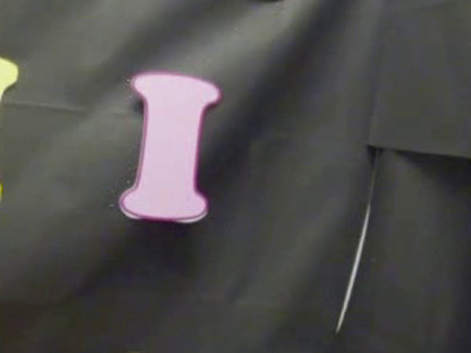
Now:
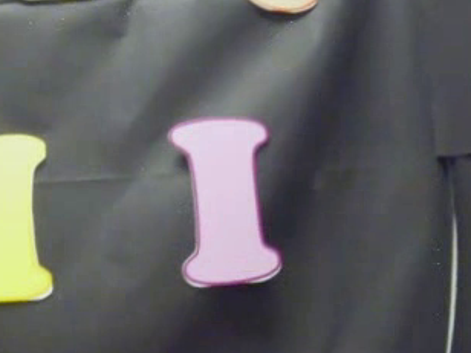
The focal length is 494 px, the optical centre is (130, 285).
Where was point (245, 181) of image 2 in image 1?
[191, 133]
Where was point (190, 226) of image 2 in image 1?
[133, 164]
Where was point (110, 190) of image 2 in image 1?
[69, 120]
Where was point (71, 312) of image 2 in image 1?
[12, 223]
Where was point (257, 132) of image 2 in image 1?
[211, 92]
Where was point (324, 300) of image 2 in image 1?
[239, 251]
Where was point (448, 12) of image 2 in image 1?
[418, 25]
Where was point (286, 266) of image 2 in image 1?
[212, 213]
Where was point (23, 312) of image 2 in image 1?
out of view
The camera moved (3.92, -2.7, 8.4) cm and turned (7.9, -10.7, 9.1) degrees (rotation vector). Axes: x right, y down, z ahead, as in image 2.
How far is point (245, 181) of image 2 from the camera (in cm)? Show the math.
In image 1: (191, 133)
Lens distortion: too large to triangulate
Estimated depth ≈ 76.7 cm
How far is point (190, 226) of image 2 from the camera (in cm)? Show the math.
In image 1: (133, 164)
Lens distortion: too large to triangulate
Estimated depth ≈ 77.0 cm
